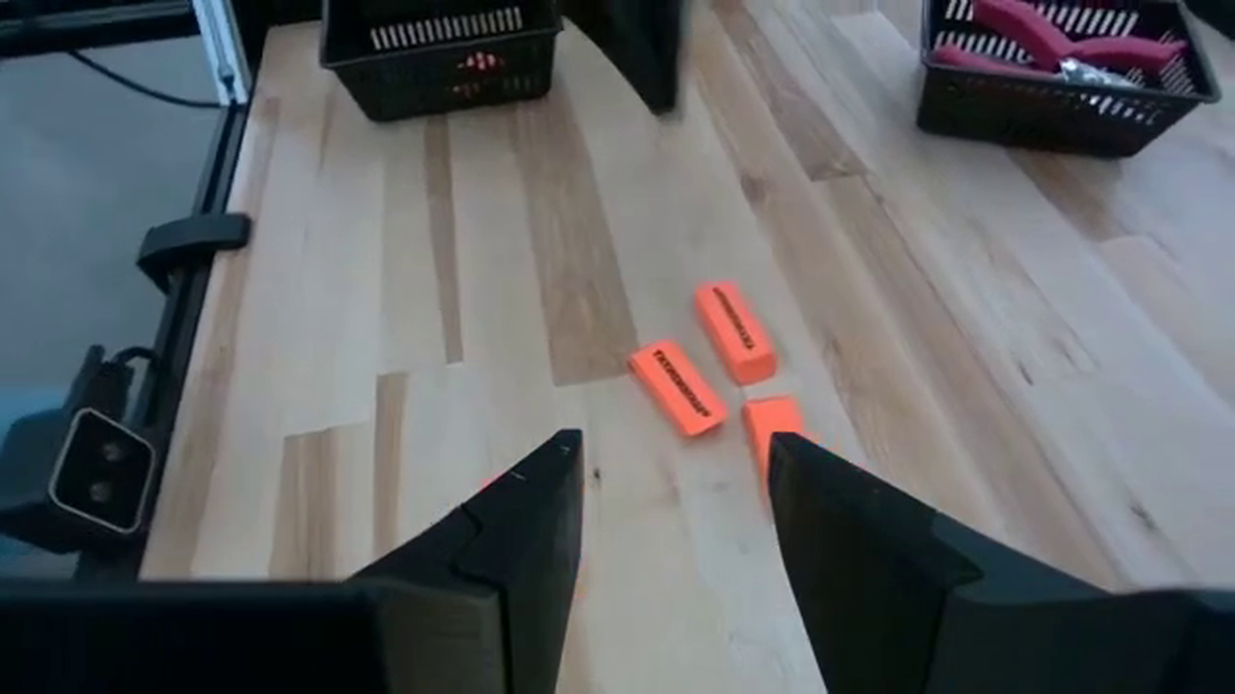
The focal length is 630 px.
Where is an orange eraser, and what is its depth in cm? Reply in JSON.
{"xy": [680, 388], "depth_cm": 29.4}
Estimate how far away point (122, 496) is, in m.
0.26
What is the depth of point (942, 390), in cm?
30.2
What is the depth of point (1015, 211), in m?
0.37
